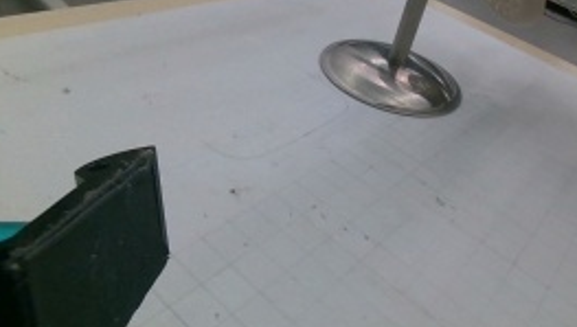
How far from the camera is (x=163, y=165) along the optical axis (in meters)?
0.320

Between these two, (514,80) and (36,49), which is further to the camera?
(514,80)

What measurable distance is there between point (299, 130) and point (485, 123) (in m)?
0.195

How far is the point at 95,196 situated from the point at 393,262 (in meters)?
0.244

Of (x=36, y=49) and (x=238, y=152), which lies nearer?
(x=238, y=152)

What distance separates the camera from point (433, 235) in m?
0.310

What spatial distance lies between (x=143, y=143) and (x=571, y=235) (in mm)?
314

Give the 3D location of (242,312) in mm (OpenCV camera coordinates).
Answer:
(-22, 74, 245)

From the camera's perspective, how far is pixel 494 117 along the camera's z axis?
0.459 m

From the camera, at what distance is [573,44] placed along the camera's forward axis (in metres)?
2.754

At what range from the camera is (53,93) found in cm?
35.9

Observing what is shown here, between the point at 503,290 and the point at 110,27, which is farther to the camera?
the point at 110,27

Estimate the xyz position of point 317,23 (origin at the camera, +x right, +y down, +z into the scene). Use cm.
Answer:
(3.4, -16.6, 55.4)

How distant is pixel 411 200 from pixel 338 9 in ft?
1.156

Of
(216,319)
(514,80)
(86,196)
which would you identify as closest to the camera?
(86,196)

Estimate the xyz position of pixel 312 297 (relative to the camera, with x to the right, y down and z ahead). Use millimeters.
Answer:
(14, 72, 259)

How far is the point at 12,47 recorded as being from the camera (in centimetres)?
39.6

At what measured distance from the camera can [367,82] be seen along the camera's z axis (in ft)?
1.492

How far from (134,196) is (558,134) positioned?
48.3cm

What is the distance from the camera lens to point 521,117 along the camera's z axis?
1.544ft

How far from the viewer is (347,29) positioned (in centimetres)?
55.8

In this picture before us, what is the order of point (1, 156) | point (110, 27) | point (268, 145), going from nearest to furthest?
point (1, 156)
point (268, 145)
point (110, 27)

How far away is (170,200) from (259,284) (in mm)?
79
